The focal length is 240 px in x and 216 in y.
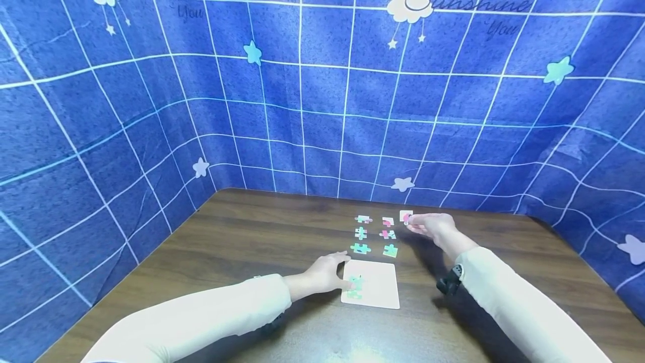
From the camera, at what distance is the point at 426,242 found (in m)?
0.597

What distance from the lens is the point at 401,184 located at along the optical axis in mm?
684

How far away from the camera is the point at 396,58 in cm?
46.8

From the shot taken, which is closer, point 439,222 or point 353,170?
point 439,222

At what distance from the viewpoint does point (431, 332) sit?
41.4cm

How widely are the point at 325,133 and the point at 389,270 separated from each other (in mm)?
387

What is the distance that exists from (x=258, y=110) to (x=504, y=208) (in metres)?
0.760

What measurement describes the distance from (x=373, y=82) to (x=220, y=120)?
42.6 centimetres

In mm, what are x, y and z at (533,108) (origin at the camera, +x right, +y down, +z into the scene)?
(435, -172, 510)

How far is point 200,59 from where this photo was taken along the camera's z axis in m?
0.563

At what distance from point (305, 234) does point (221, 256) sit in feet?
0.672

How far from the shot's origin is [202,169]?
71.5cm

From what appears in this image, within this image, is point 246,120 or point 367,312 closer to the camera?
point 367,312

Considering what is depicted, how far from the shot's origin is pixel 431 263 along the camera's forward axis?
0.539 meters

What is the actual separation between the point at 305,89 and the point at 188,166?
1.316 ft

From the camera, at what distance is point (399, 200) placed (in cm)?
74.0

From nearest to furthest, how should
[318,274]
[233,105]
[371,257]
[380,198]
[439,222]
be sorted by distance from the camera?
1. [318,274]
2. [439,222]
3. [371,257]
4. [233,105]
5. [380,198]

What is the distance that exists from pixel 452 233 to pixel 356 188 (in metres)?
0.330

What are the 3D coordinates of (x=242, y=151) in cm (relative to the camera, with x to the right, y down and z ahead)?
(-25.9, -9.8, 72.2)

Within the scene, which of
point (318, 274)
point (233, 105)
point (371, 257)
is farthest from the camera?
point (233, 105)

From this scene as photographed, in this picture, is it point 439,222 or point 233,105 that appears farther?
point 233,105

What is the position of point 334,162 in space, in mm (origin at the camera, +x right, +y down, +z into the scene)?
(15, -59, 670)

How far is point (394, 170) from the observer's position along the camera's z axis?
0.647m
